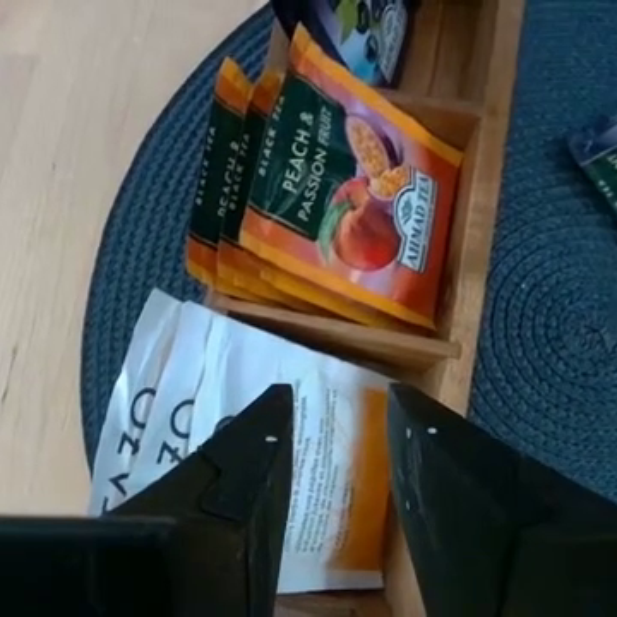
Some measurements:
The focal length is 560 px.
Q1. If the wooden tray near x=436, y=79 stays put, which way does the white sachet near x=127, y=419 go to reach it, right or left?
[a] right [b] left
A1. [a] right

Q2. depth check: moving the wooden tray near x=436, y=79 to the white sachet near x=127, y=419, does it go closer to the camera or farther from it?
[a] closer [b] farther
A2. [a] closer

